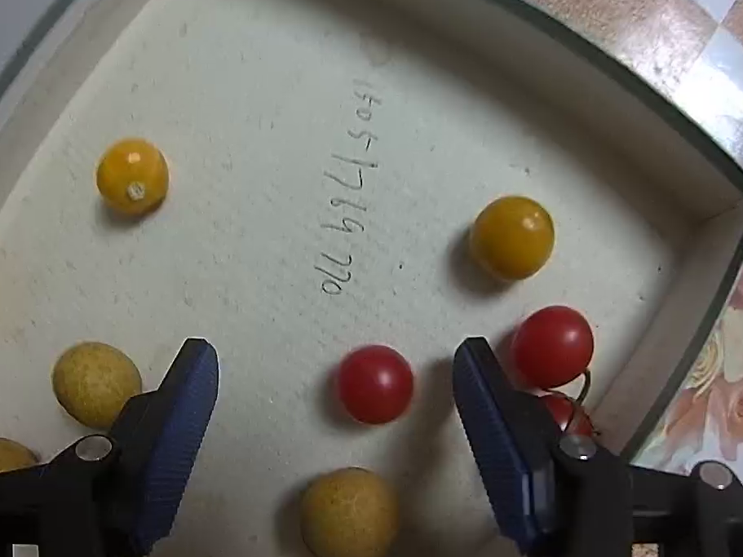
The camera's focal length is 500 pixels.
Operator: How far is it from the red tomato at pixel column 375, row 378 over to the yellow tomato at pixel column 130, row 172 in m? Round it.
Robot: about 0.09 m
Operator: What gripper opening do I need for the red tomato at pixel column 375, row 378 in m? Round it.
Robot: about 0.02 m
